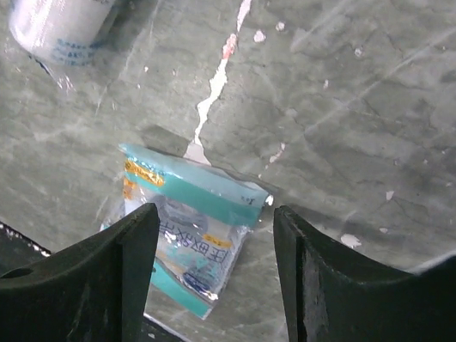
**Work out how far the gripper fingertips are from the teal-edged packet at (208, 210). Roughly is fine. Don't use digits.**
six millimetres

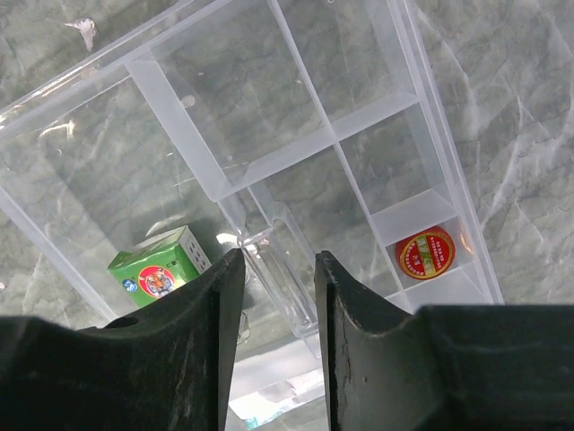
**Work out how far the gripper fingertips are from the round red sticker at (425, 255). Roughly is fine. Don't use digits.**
sixty-three millimetres

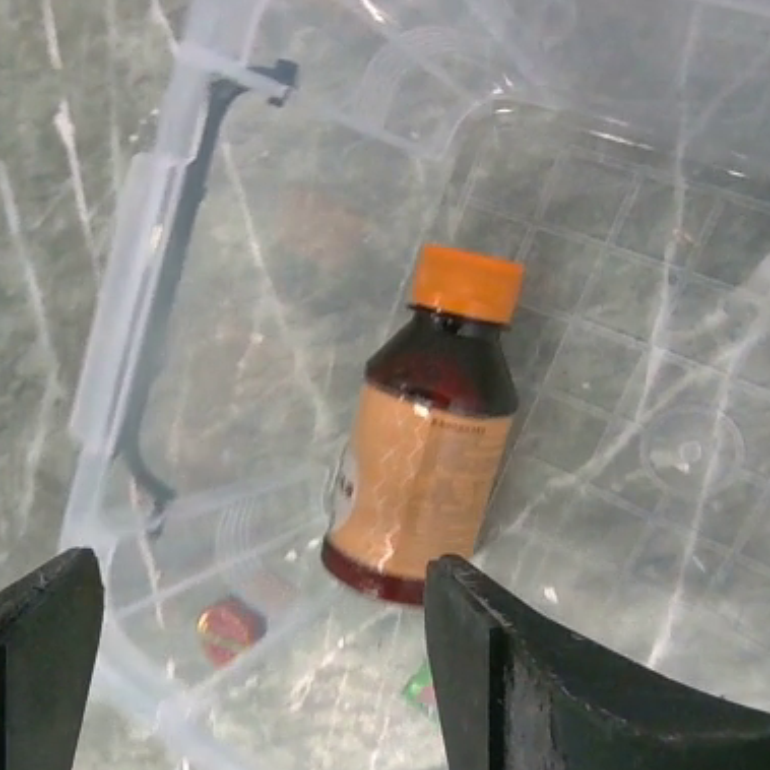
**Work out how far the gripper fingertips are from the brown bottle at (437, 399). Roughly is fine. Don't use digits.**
eighty-two millimetres

